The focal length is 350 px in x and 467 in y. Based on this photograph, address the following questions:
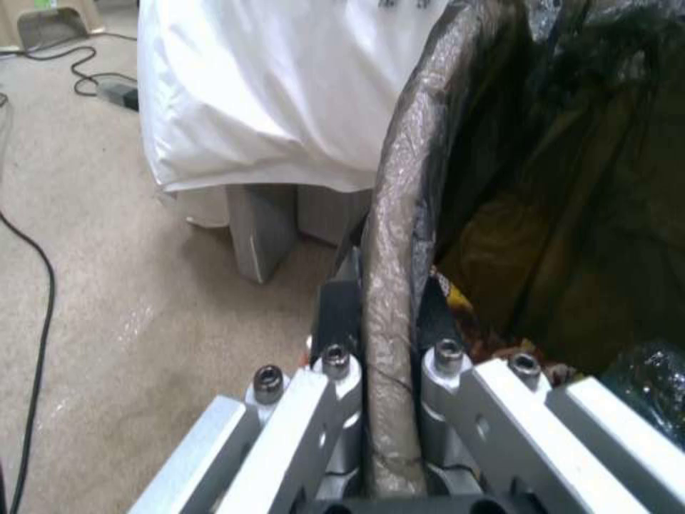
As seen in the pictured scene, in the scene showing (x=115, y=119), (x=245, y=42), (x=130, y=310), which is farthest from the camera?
(x=115, y=119)

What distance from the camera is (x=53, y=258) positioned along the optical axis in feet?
2.11

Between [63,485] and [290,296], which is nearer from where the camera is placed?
[63,485]

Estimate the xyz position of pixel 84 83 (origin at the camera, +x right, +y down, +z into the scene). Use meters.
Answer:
(-0.834, -0.428, 1.112)

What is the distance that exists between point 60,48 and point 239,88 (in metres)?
1.36

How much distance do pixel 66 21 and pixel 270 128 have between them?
5.192ft

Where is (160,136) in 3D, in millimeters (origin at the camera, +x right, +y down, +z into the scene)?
(-237, -121, 451)

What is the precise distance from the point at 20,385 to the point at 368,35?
1.934 ft

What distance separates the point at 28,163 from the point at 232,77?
2.384 feet

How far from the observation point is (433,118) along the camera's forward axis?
0.12 m

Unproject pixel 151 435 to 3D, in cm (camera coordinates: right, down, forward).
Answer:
(-25.7, 17.7, 46.5)

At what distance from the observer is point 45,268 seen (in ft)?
2.05

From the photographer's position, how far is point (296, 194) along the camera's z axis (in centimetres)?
66.4

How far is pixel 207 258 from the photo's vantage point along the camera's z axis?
67.0 centimetres

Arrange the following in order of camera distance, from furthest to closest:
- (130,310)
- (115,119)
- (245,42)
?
1. (115,119)
2. (130,310)
3. (245,42)

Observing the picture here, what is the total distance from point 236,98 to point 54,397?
40.7cm

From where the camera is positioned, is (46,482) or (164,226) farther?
(164,226)

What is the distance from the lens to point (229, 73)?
0.43m

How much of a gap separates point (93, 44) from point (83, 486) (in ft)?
4.68

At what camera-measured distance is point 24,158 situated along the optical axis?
2.732 ft

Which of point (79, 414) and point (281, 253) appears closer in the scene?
point (79, 414)

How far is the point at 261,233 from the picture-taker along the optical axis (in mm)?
609

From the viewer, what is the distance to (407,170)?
0.394 feet
